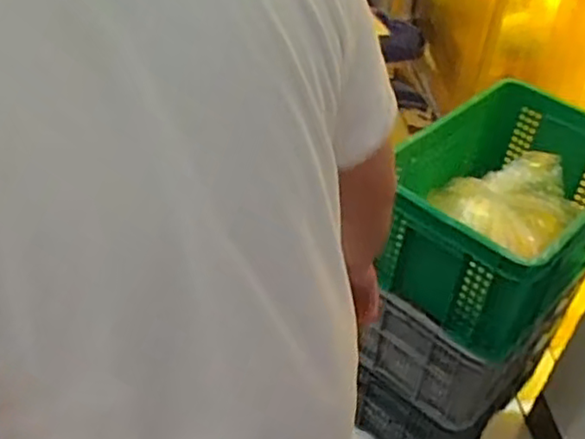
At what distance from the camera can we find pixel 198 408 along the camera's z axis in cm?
52.5

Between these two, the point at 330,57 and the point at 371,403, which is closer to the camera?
the point at 330,57

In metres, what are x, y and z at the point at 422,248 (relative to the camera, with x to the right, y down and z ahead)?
(0.223, 0.049, 1.121)

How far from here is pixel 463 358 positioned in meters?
1.20

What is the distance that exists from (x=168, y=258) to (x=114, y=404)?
120 millimetres

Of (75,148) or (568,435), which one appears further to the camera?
(568,435)

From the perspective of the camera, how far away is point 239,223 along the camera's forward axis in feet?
1.55

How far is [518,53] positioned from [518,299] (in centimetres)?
142.5

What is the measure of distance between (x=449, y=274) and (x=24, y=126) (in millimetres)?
862

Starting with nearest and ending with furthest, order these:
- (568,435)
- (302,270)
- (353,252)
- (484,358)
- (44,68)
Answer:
1. (44,68)
2. (302,270)
3. (353,252)
4. (484,358)
5. (568,435)

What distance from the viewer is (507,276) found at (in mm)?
1027

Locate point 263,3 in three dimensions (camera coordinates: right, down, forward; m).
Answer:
(-0.019, -0.142, 0.432)

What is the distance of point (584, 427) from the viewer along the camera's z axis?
1.29m

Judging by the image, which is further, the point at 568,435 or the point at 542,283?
the point at 568,435

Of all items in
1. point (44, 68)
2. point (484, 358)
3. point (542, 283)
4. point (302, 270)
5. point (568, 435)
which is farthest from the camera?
point (568, 435)

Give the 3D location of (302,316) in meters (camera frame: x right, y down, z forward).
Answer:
(0.008, 0.083, 0.563)

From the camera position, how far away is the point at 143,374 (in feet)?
1.59

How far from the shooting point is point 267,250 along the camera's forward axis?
1.633 feet

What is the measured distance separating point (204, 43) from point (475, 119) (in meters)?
0.97

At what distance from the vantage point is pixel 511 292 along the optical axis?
42.28 inches

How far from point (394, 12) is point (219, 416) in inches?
88.45

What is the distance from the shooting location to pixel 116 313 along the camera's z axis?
1.498ft

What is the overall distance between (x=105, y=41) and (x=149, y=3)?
3.6cm
